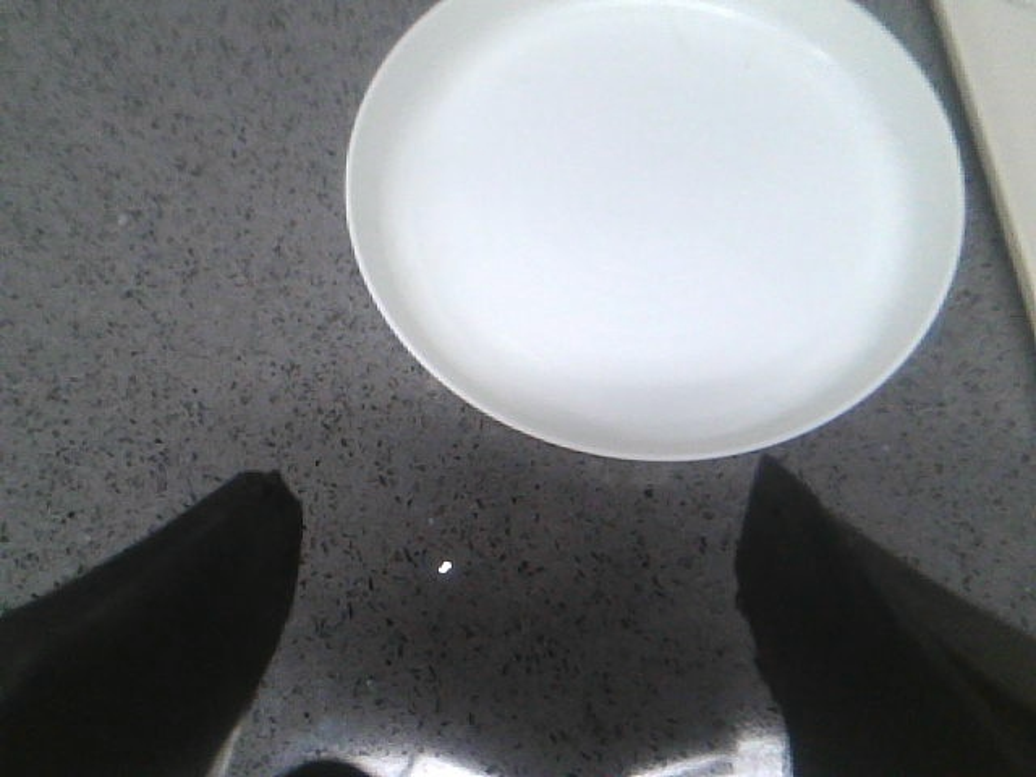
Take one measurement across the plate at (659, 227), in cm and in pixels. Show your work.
True size: about 18.0 cm
Opposite edges: (350, 229), (962, 229)
Size in the image = 962 - 350 = 612 px
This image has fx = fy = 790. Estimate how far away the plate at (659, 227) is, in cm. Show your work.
Depth = focal length * true size / size in the image = 790 * 18.0 / 612 = 23.2 cm
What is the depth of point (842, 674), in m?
0.083
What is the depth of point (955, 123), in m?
0.267
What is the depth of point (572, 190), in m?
0.263
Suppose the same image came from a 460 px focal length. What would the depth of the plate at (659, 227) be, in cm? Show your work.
Depth = focal length * true size / size in the image = 460 * 18.0 / 612 = 13.5 cm
